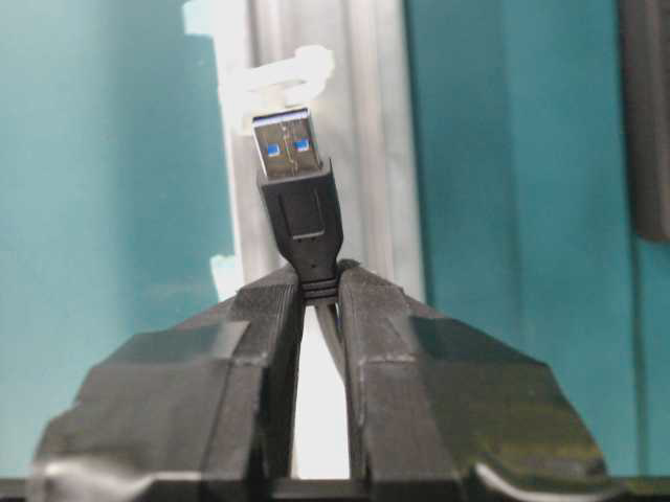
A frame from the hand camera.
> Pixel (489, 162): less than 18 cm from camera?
no
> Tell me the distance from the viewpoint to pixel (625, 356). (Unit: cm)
~25.7 cm
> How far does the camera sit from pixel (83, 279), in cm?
~23.5 cm
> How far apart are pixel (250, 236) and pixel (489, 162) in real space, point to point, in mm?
~94 mm
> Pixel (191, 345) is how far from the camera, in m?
~0.097 m
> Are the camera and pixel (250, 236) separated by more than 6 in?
yes
